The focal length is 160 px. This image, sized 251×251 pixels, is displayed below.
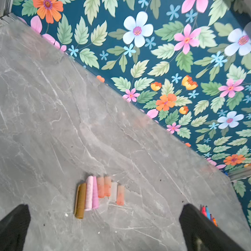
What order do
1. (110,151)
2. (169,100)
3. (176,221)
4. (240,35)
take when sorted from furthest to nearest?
1. (169,100)
2. (240,35)
3. (176,221)
4. (110,151)

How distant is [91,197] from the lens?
291mm

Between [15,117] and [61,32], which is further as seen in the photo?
[61,32]

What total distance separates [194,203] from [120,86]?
0.451 m

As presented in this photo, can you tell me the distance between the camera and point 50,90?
368 mm

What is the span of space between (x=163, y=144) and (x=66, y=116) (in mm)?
384

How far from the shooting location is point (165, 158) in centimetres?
56.5

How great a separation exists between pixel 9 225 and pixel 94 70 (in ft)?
1.772

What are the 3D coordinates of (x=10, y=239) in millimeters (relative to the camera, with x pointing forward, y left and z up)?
(62, 50, -46)

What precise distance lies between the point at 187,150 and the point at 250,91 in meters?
0.294

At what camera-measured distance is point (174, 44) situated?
0.499 m

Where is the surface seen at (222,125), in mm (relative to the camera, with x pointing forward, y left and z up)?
(708, -399, 0)

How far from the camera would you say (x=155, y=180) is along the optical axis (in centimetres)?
46.9

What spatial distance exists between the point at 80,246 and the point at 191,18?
1.853 ft

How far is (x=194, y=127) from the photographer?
0.720 m

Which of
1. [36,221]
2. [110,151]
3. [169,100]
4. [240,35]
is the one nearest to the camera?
[36,221]

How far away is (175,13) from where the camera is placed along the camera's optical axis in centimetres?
44.5

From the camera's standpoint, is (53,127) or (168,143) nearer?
(53,127)

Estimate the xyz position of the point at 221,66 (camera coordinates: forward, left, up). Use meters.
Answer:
(0.543, -0.304, 0.178)

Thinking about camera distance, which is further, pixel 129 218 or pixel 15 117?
pixel 129 218

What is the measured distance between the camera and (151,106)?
25.63 inches

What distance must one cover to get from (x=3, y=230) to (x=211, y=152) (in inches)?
35.37

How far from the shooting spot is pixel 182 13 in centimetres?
44.7
